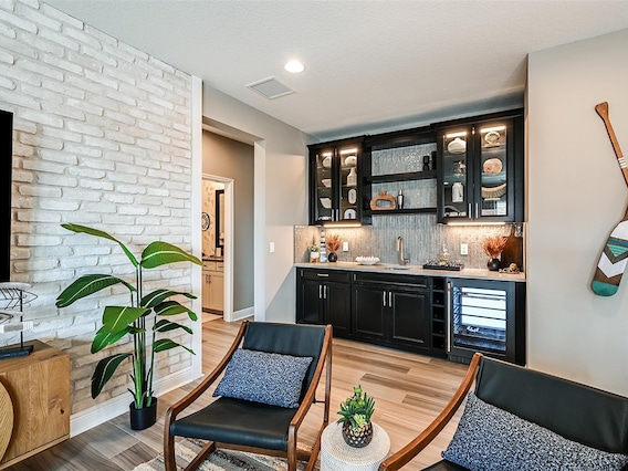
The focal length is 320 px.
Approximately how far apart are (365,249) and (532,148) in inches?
101

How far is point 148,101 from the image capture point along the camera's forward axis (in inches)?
110

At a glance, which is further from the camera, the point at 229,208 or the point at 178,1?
the point at 229,208

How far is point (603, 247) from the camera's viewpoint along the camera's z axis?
7.57 ft

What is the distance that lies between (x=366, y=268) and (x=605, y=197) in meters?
2.42

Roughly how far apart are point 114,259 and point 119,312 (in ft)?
2.44

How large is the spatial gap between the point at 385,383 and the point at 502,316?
137 centimetres

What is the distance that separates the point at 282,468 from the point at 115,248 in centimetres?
197

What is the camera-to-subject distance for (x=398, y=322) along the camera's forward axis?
381cm

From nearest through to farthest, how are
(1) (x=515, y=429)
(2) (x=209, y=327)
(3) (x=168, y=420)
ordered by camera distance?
(1) (x=515, y=429) → (3) (x=168, y=420) → (2) (x=209, y=327)

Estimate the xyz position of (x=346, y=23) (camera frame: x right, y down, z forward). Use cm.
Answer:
(23, -150, 228)

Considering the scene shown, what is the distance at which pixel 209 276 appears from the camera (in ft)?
18.6

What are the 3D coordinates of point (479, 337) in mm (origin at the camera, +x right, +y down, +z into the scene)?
(1768, 1091, 3379)

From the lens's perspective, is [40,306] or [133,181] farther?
[133,181]

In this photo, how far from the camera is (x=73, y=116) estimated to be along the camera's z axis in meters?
2.34

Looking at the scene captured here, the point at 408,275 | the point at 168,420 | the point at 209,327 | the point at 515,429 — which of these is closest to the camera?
the point at 515,429

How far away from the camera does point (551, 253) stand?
99.1 inches

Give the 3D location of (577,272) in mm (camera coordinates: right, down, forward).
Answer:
(2033, 285, 2405)

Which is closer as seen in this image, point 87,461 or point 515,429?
point 515,429

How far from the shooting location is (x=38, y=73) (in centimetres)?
218

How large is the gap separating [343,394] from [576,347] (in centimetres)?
188

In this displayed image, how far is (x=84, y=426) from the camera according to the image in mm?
2358

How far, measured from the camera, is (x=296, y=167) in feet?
15.2
